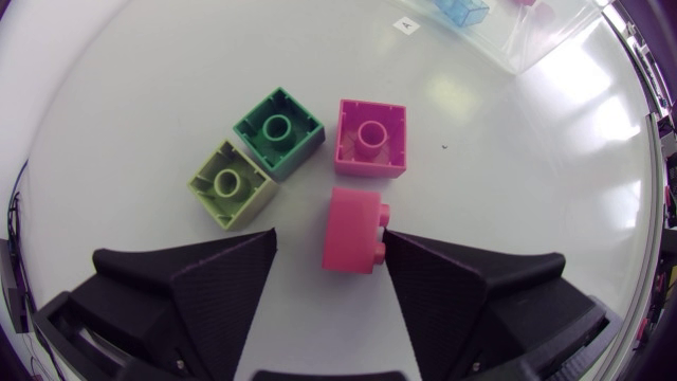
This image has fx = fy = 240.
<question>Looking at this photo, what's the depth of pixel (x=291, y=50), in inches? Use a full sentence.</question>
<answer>The estimated depth of pixel (x=291, y=50) from the camera is 5.7 in.</answer>
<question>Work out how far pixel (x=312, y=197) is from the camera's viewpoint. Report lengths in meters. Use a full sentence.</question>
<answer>The estimated depth of pixel (x=312, y=197) from the camera is 0.122 m.</answer>
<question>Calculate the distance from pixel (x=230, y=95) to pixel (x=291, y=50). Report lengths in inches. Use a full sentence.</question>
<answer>The segment joining pixel (x=230, y=95) and pixel (x=291, y=50) has a length of 2.0 in.</answer>
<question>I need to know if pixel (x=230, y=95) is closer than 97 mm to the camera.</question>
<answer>nope</answer>
